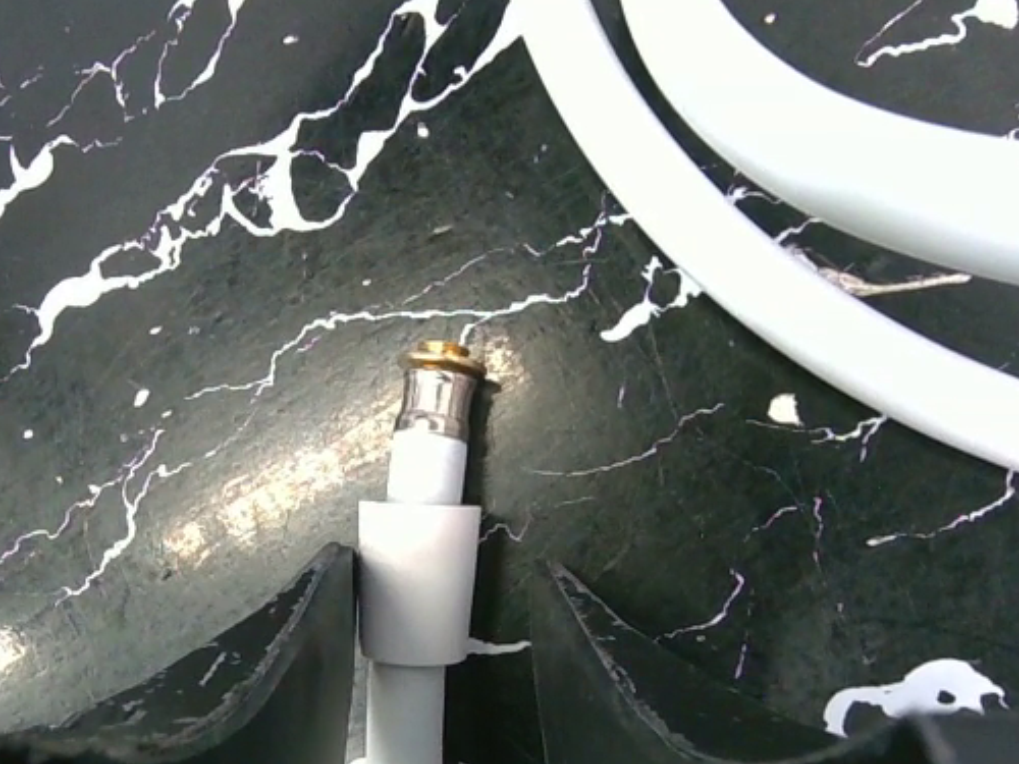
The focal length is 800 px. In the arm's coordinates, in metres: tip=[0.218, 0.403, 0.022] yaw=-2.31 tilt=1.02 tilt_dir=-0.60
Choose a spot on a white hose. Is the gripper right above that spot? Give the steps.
White hose: at (999, 418)
Going straight down, the gripper lands at: (434, 577)
Offset right in the picture: about 0.096 m
Offset up in the picture: about 0.024 m
Picture right, in the arm's axes = (cos(yaw), sin(yaw)) = (cos(-2.31), sin(-2.31)) = (-0.674, -0.739)
Picture up, in the arm's axes = (-sin(yaw), cos(yaw)) = (0.739, -0.674)
Move = offset right * picture right + offset up * picture up = 0.096 * (-0.674, -0.739) + 0.024 * (0.739, -0.674) = (-0.047, -0.087) m
New position = tip + move = (0.218, 0.403) + (-0.047, -0.087) = (0.171, 0.316) m
Length of the move = sqrt((-0.047)^2 + (-0.087)^2) = 0.099 m
Lined up (within 0.02 m)? 0.099 >= 0.02, so no
